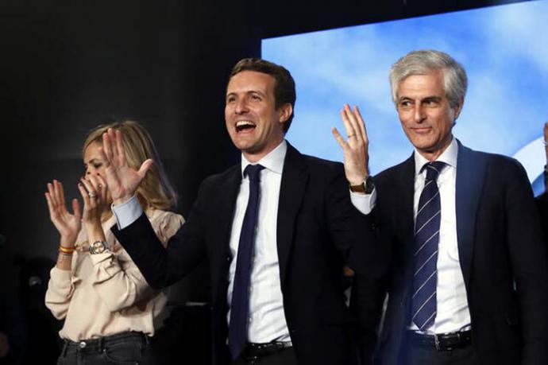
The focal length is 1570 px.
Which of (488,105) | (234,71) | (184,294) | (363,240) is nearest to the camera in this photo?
(363,240)

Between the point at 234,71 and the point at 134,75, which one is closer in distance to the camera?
the point at 234,71

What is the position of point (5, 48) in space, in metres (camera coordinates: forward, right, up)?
(8.62, -1.47, 0.73)

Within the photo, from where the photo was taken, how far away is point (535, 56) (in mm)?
6289

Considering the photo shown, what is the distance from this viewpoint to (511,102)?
6.33m

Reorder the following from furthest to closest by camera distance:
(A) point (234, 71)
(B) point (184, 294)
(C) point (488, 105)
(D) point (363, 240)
1. (B) point (184, 294)
2. (C) point (488, 105)
3. (A) point (234, 71)
4. (D) point (363, 240)

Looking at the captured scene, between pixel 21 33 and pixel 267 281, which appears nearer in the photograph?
pixel 267 281

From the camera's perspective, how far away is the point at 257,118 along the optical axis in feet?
17.0

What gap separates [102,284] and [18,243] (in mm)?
3123

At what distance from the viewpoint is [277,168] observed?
510 cm

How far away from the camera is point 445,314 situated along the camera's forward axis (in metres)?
4.64

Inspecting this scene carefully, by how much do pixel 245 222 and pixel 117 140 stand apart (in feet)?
1.81

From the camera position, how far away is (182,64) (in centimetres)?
793

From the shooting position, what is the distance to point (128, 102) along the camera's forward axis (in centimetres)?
810

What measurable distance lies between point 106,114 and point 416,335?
3798mm

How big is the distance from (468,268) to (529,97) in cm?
188

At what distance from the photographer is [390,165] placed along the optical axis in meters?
6.68

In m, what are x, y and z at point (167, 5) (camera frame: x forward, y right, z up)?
(8.08, -0.54, 0.90)

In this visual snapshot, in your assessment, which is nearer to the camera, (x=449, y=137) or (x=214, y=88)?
(x=449, y=137)

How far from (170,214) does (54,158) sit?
259 cm

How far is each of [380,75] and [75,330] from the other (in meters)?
1.93

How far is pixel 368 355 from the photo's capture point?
5059 millimetres

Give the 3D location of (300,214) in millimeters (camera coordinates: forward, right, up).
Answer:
(4824, 82, -97)
